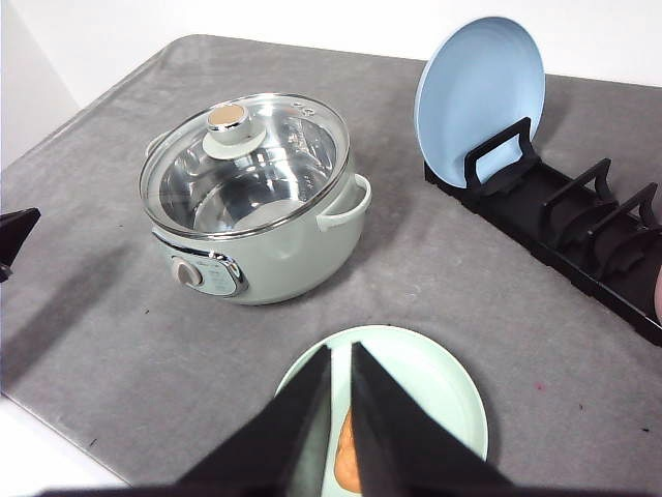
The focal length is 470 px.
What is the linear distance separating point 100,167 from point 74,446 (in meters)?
0.479

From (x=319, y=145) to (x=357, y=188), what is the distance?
91 millimetres

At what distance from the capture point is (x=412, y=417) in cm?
7.9

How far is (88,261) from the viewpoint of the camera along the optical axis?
656 millimetres

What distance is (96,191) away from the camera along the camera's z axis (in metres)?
0.756

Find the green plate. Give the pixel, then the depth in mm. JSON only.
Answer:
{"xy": [434, 377], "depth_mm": 463}

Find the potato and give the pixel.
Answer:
(350, 462)

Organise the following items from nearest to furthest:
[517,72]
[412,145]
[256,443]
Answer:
[256,443]
[517,72]
[412,145]

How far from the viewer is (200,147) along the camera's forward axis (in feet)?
1.895

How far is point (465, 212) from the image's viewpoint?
604 mm

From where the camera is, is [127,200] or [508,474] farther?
[127,200]

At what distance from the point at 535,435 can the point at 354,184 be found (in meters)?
0.297

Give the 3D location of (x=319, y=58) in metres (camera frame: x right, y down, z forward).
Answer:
(-0.041, -0.369, 0.918)

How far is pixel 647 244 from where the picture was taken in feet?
1.682

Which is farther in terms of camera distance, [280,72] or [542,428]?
[280,72]

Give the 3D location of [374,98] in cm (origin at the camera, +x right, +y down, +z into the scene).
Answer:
(6.0, -25.3, 80.1)

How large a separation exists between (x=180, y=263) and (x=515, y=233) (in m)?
0.382

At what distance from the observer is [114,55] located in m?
1.285

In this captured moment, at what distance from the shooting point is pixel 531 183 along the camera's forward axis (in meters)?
0.606
